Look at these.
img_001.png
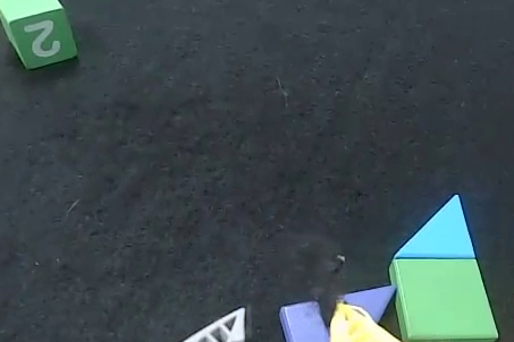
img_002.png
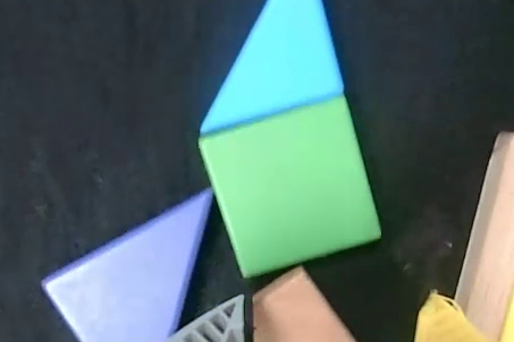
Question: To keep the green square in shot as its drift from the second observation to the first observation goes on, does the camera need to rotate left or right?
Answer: Right

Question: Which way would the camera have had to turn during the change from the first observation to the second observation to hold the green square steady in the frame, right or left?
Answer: Left

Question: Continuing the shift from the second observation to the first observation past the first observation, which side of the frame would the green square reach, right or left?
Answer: Right

